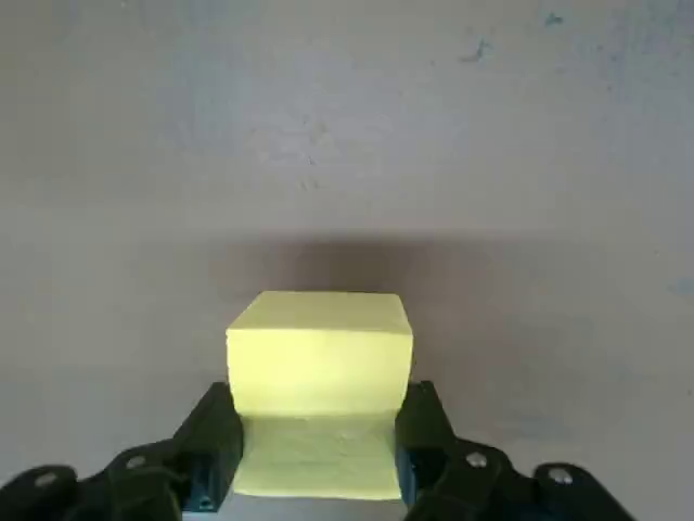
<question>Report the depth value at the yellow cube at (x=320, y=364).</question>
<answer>Approximately 12.5 cm.</answer>
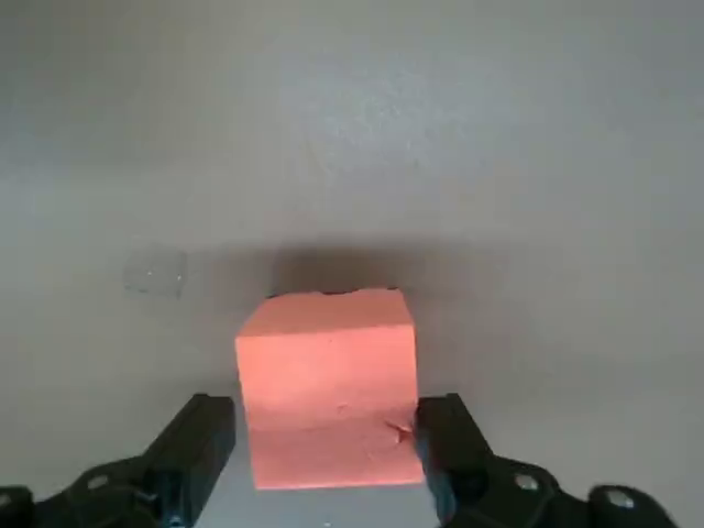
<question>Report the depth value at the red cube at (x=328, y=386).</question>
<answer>Approximately 14.3 cm.</answer>
